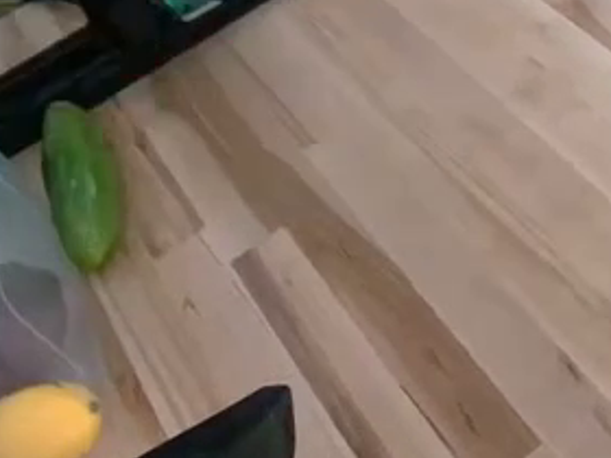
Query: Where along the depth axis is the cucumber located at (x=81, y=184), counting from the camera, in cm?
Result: 53.8 cm
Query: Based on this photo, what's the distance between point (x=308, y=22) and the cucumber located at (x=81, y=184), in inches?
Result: 9.0 in
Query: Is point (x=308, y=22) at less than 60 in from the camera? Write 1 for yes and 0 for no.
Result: 1
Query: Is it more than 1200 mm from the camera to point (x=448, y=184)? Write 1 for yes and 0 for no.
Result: 0
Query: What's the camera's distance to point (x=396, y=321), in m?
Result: 0.434 m
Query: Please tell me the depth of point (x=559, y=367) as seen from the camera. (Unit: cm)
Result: 38.1 cm
